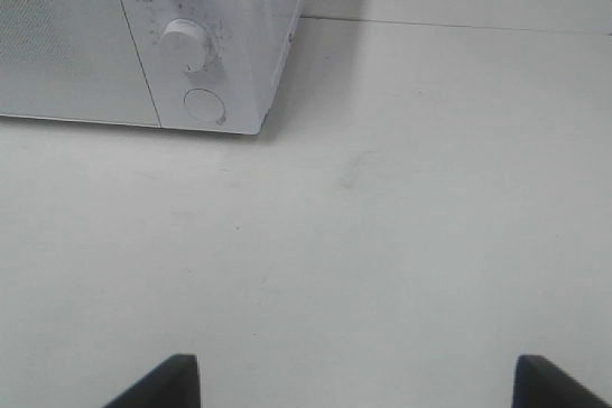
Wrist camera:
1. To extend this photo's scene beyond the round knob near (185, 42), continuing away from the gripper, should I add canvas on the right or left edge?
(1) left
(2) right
(1)
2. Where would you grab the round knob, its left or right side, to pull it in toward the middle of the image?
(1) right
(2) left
(1)
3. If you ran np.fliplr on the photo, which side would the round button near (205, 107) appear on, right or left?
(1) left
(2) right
(2)
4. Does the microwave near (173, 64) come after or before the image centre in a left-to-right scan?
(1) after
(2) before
(2)
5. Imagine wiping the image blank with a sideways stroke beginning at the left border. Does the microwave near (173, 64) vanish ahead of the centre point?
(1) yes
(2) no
(1)
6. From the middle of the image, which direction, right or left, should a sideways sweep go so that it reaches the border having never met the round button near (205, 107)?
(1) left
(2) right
(2)
